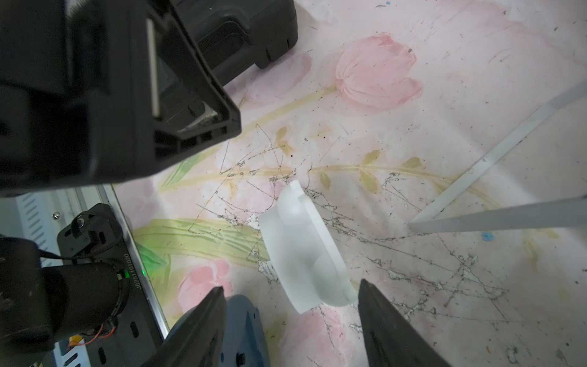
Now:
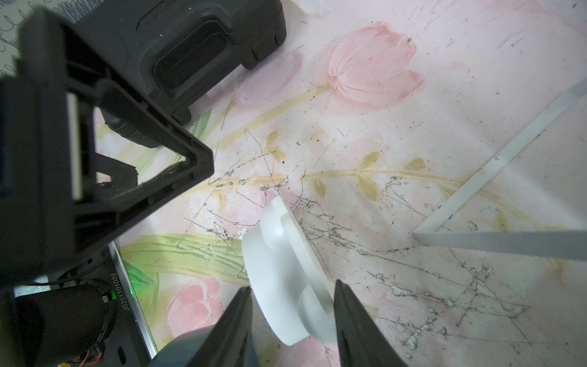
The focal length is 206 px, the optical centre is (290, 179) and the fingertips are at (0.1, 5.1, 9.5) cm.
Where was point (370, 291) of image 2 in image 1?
[368, 274]
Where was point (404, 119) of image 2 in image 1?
[404, 121]
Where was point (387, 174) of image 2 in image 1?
[387, 170]
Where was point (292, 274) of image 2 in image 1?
[306, 247]
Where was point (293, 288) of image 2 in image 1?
[307, 259]
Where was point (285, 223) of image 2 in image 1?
[303, 202]
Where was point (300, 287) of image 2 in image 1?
[314, 257]
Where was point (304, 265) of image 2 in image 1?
[323, 236]
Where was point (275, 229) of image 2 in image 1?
[292, 208]
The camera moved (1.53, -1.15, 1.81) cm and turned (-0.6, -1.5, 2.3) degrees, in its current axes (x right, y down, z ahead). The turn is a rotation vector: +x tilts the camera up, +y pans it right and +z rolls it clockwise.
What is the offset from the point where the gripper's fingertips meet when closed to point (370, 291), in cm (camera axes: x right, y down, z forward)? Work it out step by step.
Match in image 1: (368, 274)
Lens distortion: small
Corrected for the turn = (368, 274) rotated by (0.6, 1.5, -2.3) degrees = (378, 269)
Disparity in y = 269 - 291 = -22 px
Pixels from centre = 269 - 179 = 90 px
Depth = (focal length · move down - pixels from centre · move ahead) / disparity = (206 · (-1.15) - 90 · 1.81) / (-22) = (-236.9 - 162.9) / (-22) = -399.8 / (-22) = 18.2 cm
Right of the camera ≈ 7.0 cm
Down from the camera ≈ 9.2 cm
Offset = (right, down, depth) - fingertips = (7.0, 9.2, 18.2) - (0.1, 5.1, 9.5) = (6.9, 4.1, 8.7) cm
Would closing now pinch that exact spot? no
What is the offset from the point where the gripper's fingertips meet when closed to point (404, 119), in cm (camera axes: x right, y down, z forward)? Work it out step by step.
Match in image 1: (404, 121)
Lens distortion: small
Corrected for the turn = (404, 121) rotated by (0.6, 1.5, -2.3) degrees = (409, 113)
Disparity in y = 113 - 119 = -6 px, too small to triangulate
Depth by eye ≈ 22.4 cm
Right of the camera ≈ 12.5 cm
Down from the camera ≈ -6.1 cm
Offset = (right, down, depth) - fingertips = (12.5, -6.1, 22.4) - (0.1, 5.1, 9.5) = (12.4, -11.2, 12.9) cm
Would closing now pinch that exact spot? no
